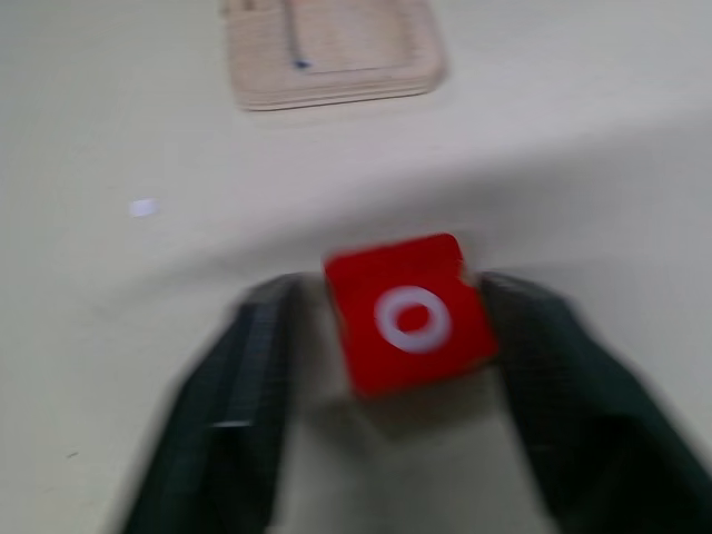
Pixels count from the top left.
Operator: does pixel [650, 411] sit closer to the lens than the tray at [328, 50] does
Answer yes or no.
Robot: Yes.
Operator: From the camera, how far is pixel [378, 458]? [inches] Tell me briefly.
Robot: In this image, the depth of pixel [378, 458] is roughly 3.6 in.
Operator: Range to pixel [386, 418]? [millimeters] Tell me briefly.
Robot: Looking through the camera, pixel [386, 418] is about 95 mm away.
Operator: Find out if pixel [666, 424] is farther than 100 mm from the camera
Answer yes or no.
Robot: No.
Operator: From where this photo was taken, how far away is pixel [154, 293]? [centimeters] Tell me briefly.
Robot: Pixel [154, 293] lies at roughly 10.4 cm from the camera.
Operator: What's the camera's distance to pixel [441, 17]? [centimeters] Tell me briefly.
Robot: From the lens, pixel [441, 17] is about 14.0 cm away.
